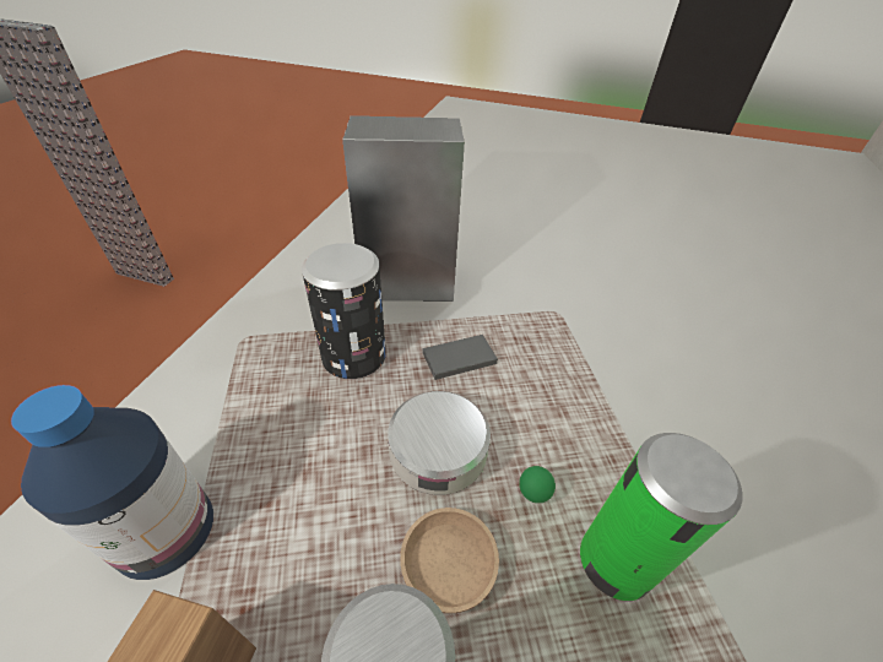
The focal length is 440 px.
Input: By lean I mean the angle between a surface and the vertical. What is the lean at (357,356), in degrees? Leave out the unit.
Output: 0
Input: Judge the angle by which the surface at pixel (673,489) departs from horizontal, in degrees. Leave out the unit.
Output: 1
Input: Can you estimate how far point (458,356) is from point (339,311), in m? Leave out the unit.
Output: 0.14
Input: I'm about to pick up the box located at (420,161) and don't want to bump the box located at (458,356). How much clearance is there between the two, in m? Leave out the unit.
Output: 0.07
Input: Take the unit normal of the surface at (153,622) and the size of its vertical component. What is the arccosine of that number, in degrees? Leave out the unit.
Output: 0
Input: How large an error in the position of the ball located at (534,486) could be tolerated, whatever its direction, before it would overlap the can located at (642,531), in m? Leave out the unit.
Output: 0.03
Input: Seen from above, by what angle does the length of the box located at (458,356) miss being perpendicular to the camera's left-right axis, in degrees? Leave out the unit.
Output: 68
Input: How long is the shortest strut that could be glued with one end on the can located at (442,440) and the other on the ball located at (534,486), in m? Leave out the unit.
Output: 0.03
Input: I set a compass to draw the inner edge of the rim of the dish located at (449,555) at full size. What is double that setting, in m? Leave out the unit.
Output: 0.06
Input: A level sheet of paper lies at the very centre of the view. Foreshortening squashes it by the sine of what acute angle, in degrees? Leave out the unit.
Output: 44
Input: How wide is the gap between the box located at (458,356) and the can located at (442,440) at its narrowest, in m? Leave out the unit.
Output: 0.04
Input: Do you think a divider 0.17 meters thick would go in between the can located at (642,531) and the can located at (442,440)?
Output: no
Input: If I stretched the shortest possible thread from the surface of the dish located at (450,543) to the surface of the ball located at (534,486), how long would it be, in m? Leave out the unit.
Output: 0.04
